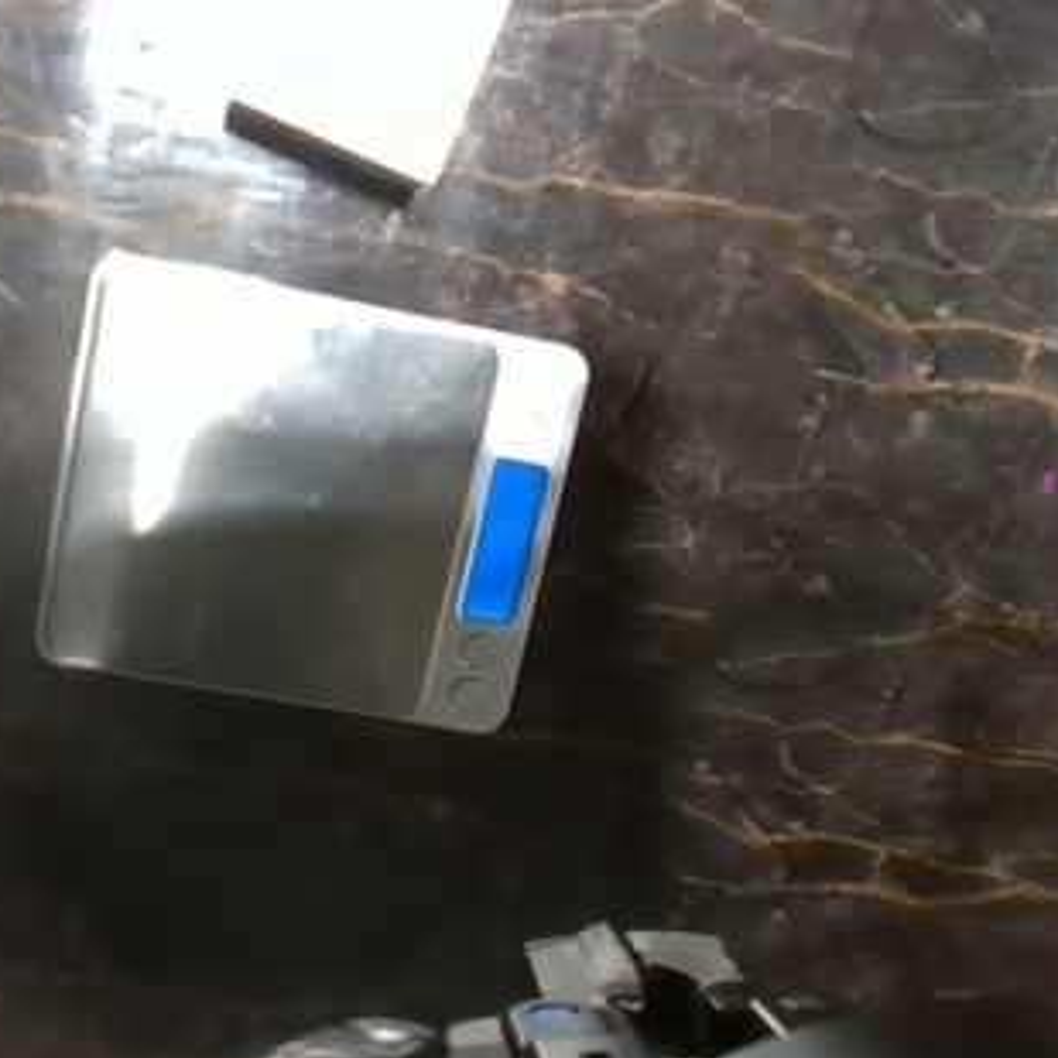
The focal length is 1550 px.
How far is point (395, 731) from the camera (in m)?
0.424
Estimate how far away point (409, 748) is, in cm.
42.6
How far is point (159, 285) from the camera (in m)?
0.385
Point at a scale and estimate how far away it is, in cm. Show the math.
Position in the image: (316, 487)
Edge pixels: (61, 453), (550, 538)
Apparent span = √((550 - 61)² + (538 - 453)²) = 496 px
True span ≈ 12.8 cm
Distance from the camera = focal length × true span / apparent span = 1550 × 12.8 / 496 = 40.0 cm
